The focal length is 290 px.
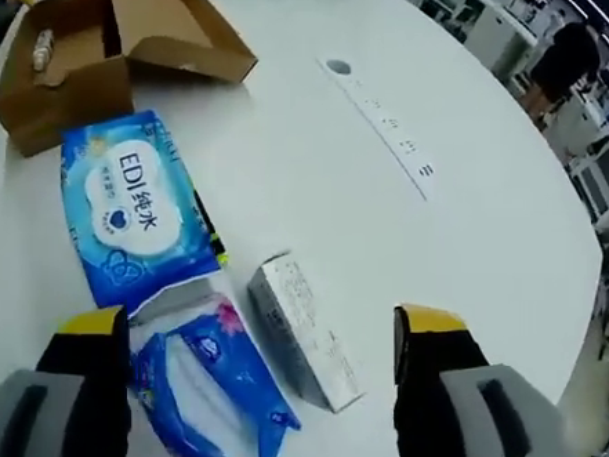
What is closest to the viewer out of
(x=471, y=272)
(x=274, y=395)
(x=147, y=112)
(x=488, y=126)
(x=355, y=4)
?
(x=274, y=395)

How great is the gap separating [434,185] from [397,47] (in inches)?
13.94

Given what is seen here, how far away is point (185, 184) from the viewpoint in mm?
224

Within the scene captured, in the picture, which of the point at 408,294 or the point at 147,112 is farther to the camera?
the point at 408,294

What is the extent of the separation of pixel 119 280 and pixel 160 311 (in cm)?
3.8

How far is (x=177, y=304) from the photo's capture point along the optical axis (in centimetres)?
20.6

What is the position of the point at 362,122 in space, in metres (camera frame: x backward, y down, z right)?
(-0.367, -0.139, 0.081)

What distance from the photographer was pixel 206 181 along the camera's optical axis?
0.890 ft

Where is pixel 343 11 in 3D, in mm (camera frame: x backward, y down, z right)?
(-528, -486, 109)

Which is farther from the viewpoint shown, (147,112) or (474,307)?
(474,307)

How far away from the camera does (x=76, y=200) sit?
0.623 ft

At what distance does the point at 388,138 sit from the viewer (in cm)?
36.9

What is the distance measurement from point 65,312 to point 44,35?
450 millimetres

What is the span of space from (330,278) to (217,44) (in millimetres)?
343

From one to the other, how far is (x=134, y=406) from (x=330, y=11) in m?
0.734

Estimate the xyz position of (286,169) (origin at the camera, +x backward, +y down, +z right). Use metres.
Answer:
(-0.303, -0.063, -0.019)

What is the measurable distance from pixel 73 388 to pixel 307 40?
52.9 centimetres

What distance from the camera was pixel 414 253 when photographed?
30.7cm

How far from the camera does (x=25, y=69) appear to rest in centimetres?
21.2

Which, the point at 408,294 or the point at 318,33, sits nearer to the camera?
the point at 408,294

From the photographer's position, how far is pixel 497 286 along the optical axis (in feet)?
1.065

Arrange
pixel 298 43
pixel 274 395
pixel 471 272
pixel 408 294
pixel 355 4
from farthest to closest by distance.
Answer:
pixel 355 4
pixel 298 43
pixel 471 272
pixel 408 294
pixel 274 395

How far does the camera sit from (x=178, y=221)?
0.696 feet
